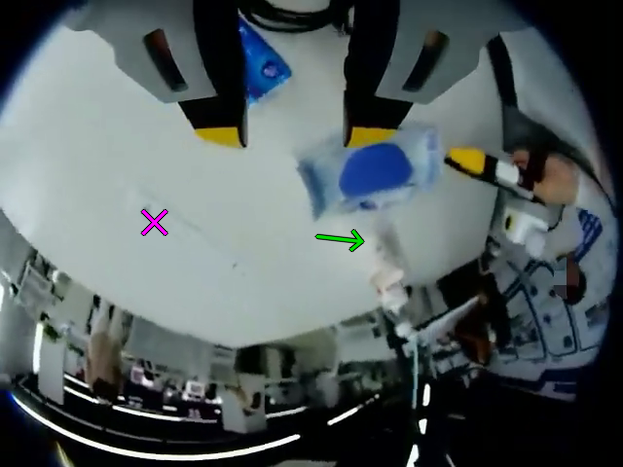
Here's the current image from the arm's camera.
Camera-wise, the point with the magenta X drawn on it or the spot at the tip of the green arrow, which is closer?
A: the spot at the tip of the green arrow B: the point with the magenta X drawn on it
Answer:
B
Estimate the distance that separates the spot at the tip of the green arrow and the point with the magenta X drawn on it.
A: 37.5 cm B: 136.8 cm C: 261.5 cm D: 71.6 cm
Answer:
A
